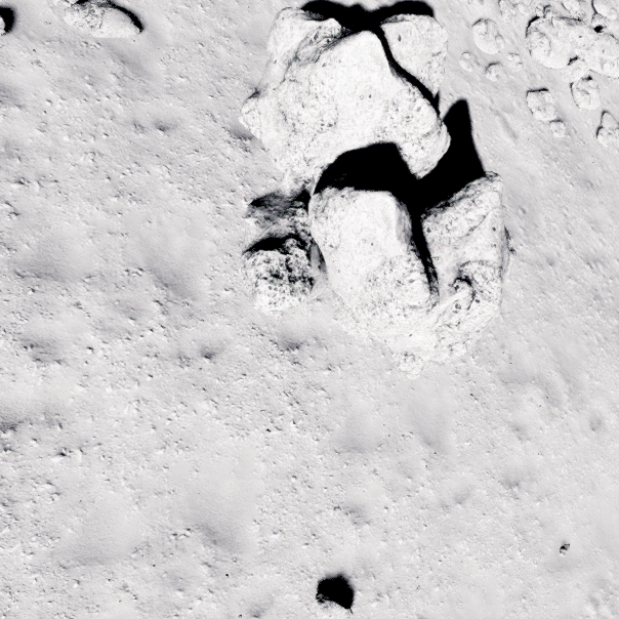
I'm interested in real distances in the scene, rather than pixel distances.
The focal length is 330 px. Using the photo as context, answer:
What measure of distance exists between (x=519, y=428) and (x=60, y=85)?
440 inches

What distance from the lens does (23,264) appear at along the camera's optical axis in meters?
4.93

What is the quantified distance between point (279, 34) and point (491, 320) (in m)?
6.24

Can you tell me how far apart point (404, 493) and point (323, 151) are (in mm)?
6681

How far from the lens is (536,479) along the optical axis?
7.39 metres

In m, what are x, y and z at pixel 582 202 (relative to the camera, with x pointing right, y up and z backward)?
(7.51, 2.95, -8.92)

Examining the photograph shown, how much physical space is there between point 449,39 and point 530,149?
3543mm

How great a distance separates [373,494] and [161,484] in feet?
12.2

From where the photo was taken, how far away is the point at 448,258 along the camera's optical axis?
5.34m

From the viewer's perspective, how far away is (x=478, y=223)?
5.10m

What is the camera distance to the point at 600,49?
912 cm

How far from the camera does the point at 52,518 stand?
4618 mm

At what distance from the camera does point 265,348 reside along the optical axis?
19.2ft

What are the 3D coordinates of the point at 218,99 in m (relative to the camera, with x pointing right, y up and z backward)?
(-1.76, 4.06, -6.29)

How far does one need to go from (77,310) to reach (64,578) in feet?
12.2

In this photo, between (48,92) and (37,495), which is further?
(48,92)

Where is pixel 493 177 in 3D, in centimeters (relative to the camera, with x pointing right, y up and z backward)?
(290, 208, -512)

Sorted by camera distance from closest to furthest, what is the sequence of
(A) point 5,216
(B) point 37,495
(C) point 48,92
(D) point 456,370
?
(B) point 37,495, (A) point 5,216, (C) point 48,92, (D) point 456,370

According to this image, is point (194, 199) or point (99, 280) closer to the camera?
point (99, 280)

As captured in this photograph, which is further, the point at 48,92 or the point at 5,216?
the point at 48,92

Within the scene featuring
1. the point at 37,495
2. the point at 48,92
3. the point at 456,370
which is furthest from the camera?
the point at 456,370

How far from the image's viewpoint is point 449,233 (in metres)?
5.31

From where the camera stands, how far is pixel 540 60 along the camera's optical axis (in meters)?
9.02
